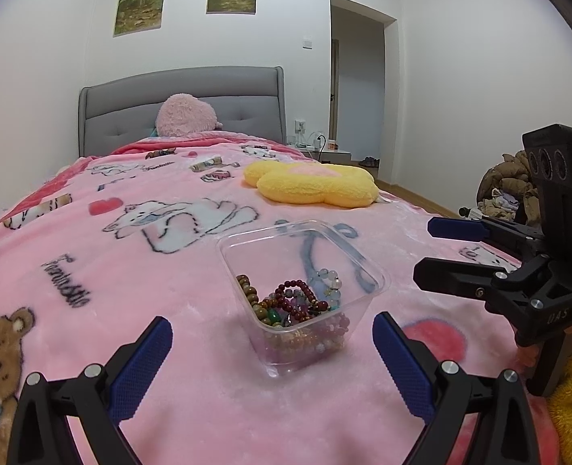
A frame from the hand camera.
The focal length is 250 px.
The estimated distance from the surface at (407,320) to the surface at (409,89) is 2.76 metres.
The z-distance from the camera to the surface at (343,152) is 1.82 metres.
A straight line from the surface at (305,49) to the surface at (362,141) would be 2.21 metres long.
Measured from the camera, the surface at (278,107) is 1.71 metres away.
